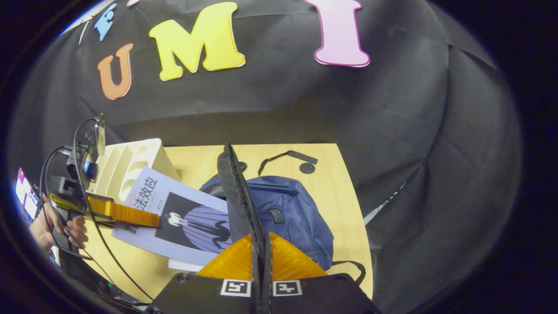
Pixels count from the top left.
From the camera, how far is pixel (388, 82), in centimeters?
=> 42.2cm
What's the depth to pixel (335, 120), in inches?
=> 23.2in
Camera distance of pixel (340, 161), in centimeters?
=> 61.8cm
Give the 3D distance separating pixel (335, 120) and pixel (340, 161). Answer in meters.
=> 0.173m
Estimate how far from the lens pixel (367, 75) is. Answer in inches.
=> 16.8in
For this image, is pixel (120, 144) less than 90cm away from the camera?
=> yep
